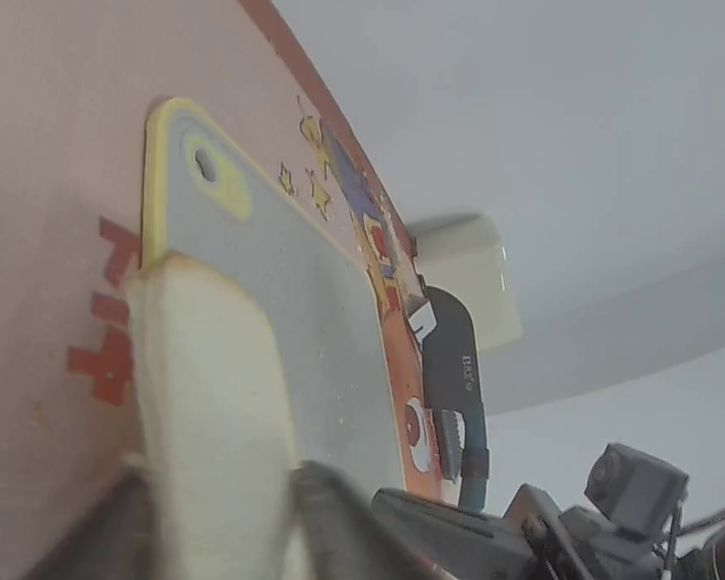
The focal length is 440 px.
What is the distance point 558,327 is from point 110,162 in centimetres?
180.4

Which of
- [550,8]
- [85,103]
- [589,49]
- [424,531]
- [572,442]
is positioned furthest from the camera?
[572,442]

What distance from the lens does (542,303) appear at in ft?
4.987

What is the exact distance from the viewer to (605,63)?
1.794ft

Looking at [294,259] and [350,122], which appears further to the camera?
[350,122]

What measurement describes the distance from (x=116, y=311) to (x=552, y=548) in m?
0.184

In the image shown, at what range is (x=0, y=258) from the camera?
6.4cm

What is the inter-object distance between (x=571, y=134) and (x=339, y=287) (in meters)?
0.595

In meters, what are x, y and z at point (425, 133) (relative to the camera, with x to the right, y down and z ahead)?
(0.095, -0.217, 0.609)

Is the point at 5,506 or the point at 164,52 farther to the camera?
the point at 164,52

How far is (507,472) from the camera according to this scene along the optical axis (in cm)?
144.5

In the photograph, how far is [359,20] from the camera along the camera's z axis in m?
0.411

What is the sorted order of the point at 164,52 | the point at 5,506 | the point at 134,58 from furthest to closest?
the point at 164,52
the point at 134,58
the point at 5,506

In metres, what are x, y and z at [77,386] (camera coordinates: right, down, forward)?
(-0.058, 0.022, 0.077)

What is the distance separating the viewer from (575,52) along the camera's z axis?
519 millimetres

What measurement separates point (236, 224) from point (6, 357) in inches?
4.09

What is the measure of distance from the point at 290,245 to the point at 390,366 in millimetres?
198

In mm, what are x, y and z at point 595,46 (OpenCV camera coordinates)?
(323, -301, 515)

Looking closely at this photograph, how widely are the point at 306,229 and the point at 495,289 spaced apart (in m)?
0.622

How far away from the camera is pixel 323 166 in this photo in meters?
0.343

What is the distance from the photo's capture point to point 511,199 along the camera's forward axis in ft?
2.729

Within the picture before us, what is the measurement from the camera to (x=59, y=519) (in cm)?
6.4

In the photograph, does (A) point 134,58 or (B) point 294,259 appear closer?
(A) point 134,58
